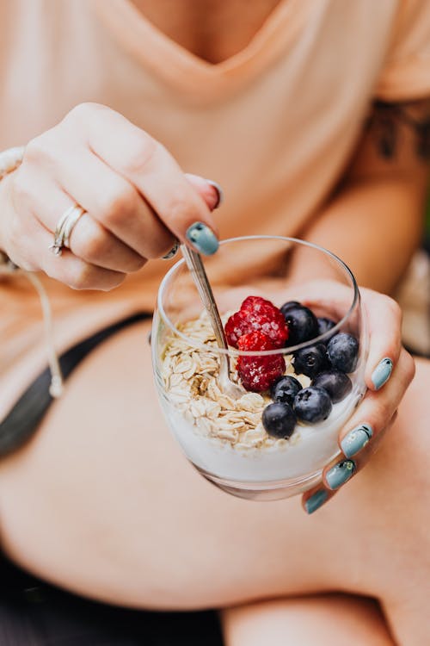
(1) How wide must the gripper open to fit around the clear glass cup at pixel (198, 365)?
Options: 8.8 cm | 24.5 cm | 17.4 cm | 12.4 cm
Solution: 8.8 cm
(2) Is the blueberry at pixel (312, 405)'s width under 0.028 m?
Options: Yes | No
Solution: Yes
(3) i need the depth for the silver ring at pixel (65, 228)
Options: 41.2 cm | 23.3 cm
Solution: 41.2 cm
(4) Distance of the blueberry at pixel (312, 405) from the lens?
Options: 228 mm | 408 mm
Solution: 408 mm
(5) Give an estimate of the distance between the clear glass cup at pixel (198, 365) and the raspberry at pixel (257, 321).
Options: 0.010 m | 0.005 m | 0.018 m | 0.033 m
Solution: 0.033 m
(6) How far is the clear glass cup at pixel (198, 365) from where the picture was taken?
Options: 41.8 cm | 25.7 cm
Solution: 41.8 cm
